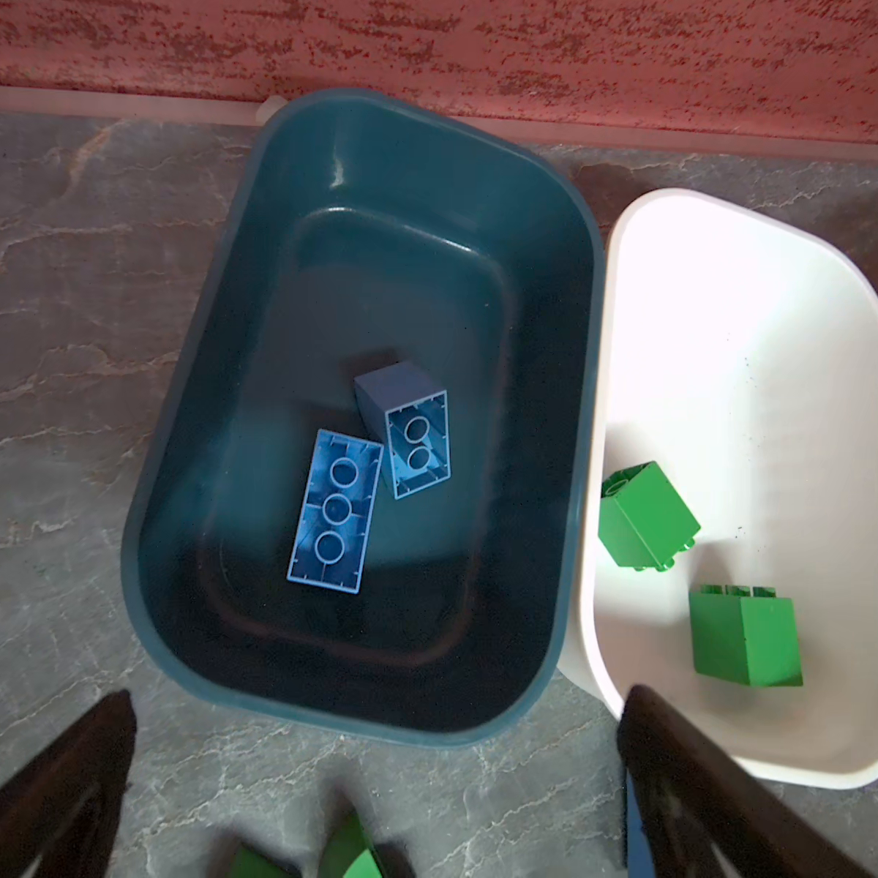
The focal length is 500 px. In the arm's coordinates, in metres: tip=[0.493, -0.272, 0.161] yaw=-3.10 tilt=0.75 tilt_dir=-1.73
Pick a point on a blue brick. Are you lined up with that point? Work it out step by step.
Blue brick: at (336, 510)
Spot straight below the gripper: (316, 640)
Offset right in the image ≈ 0.006 m
Offset up in the image ≈ 0.054 m
Image right, in the arm's axes = (cos(yaw), sin(yaw)) = (cos(-3.10), sin(-3.10)) = (-0.999, -0.042)
Image up, in the arm's axes = (-sin(yaw), cos(yaw)) = (0.042, -0.999)
Move = offset right × image right + offset up × image up = 0.006 × (-0.999, -0.042) + 0.054 × (0.042, -0.999) = (-0.004, -0.054) m
Goal = tip + move = (0.493, -0.272) + (-0.004, -0.054) = (0.489, -0.326) m
Length of the move = √((-0.004)² + (-0.054)²) = 0.054 m
Lined up (within 0.02 m)? 0.054 ≥ 0.02, so no
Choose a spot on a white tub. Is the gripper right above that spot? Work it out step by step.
White tub: at (745, 382)
Spot straight below the gripper: (316, 640)
Offset right in the image ≈ 0.266 m
Offset up in the image ≈ 0.134 m
Image right, in the arm's axes = (cos(yaw), sin(yaw)) = (cos(-3.10), sin(-3.10)) = (-0.999, -0.042)
Image up, in the arm's axes = (-sin(yaw), cos(yaw)) = (0.042, -0.999)
Move = offset right × image right + offset up × image up = 0.266 × (-0.999, -0.042) + 0.134 × (0.042, -0.999) = (-0.260, -0.145) m
Goal = tip + move = (0.493, -0.272) + (-0.260, -0.145) = (0.233, -0.417) m
Length of the move = √((-0.260)² + (-0.145)²) = 0.298 m
Lined up (within 0.02 m)? 0.298 ≥ 0.02, so no
